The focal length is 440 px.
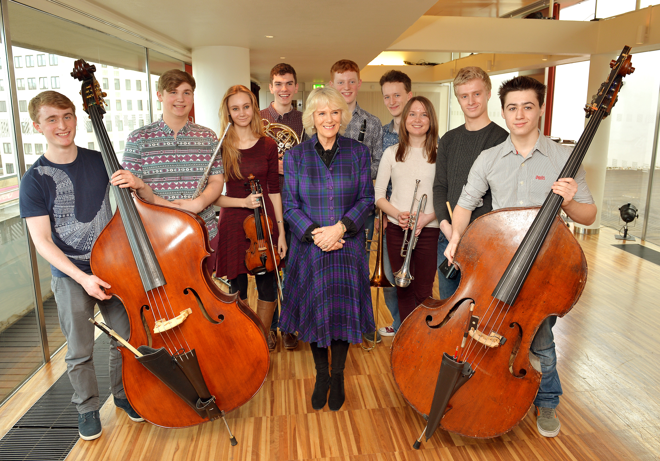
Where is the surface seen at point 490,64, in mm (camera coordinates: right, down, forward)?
(3479, -3613, 9562)

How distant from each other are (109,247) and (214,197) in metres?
0.73

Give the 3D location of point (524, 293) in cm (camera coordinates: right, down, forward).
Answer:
(82, 27, 187)

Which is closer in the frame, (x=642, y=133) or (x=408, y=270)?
(x=408, y=270)

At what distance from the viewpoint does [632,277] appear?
482 cm

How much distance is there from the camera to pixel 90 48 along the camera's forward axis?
3867 millimetres

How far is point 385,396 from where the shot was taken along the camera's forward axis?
2.60m

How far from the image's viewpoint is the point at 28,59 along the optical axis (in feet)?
9.78

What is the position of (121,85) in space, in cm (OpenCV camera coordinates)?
(-215, -150, 455)

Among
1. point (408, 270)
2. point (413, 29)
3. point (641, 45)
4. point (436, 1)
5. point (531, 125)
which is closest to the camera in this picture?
point (531, 125)

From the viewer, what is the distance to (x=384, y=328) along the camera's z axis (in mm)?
3439

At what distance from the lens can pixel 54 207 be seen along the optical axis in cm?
211

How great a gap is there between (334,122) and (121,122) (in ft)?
10.6

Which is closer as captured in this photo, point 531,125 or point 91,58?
point 531,125

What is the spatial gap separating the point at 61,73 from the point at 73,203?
6.06 feet

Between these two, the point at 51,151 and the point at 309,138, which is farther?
the point at 309,138

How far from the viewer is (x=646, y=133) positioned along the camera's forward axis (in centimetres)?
638

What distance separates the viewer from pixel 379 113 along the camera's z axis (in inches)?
617

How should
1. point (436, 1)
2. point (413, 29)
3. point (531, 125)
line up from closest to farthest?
1. point (531, 125)
2. point (436, 1)
3. point (413, 29)

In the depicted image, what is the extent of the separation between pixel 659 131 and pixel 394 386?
19.4 feet

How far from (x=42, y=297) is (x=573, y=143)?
8.15m

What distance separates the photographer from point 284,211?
2.42m

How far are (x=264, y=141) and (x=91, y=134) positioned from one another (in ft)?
6.60
